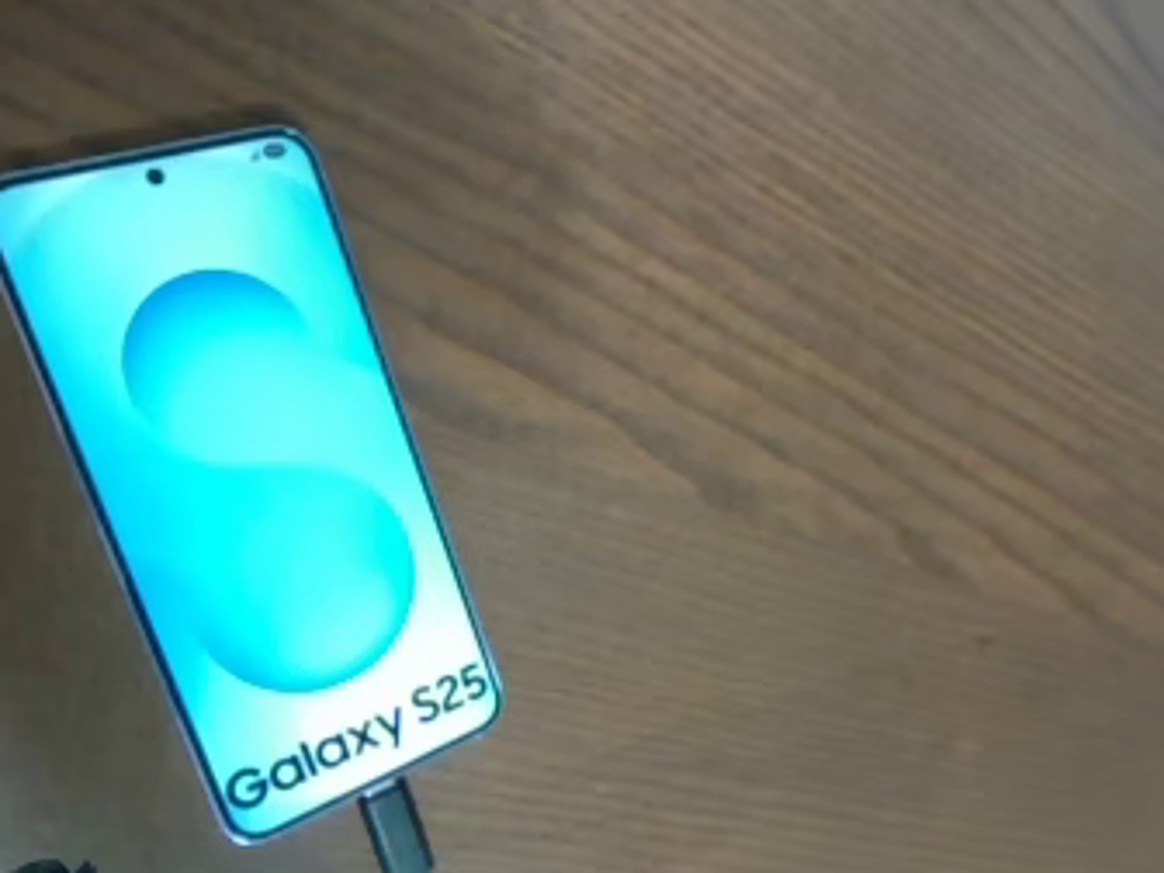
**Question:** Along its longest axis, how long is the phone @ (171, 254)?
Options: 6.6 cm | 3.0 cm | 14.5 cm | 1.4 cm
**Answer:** 14.5 cm

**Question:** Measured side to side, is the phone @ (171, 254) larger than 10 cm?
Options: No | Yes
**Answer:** No

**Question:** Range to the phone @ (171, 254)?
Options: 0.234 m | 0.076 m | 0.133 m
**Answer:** 0.234 m

